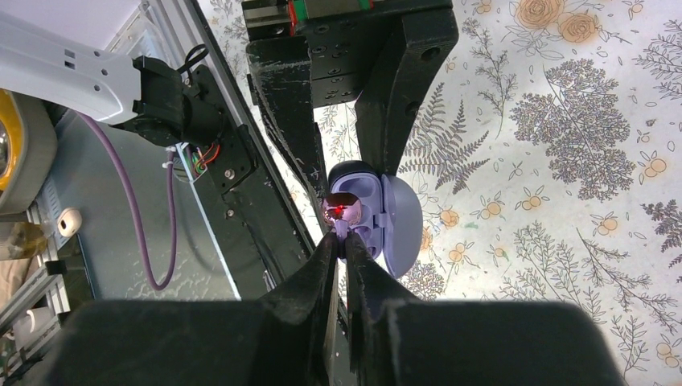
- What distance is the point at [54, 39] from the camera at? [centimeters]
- 30.4 cm
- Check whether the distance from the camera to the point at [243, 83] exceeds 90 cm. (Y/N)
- N
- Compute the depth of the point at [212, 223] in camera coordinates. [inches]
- 19.7 in
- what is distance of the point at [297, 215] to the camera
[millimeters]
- 444 mm
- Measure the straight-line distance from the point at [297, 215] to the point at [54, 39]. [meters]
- 0.291 m
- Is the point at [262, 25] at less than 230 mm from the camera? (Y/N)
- Y
